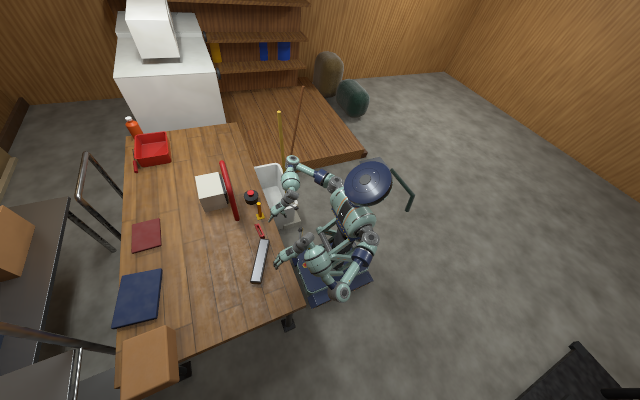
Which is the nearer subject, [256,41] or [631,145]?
[256,41]

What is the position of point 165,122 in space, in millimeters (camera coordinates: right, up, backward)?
(-1523, 764, -2308)

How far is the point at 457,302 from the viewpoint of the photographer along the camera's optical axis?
7.635 feet

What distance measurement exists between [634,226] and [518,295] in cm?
265.5

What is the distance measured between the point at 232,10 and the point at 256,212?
2.907 meters

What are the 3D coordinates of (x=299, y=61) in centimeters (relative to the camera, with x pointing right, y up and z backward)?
(-33.1, 223.4, -377.7)

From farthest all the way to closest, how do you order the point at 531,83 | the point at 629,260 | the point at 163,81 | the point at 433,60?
1. the point at 433,60
2. the point at 531,83
3. the point at 629,260
4. the point at 163,81

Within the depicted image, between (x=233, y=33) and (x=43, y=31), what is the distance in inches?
86.99

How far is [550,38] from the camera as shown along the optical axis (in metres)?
4.154

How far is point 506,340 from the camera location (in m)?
2.165

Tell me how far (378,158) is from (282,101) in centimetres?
182.9

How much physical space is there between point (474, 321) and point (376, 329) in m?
0.984

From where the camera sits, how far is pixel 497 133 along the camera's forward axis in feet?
14.683

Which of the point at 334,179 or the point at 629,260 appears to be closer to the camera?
the point at 334,179

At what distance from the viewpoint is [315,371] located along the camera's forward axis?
72.30 inches

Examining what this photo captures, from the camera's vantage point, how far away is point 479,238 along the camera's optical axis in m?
2.858

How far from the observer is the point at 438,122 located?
4.444 metres

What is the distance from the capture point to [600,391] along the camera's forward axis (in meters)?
1.962

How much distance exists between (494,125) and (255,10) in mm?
4708

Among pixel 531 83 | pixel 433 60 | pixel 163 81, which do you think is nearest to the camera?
pixel 163 81

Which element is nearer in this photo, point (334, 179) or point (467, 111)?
point (334, 179)

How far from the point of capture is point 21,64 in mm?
2959

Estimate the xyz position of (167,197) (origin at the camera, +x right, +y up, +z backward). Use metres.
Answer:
(-1.127, 0.018, -1.731)
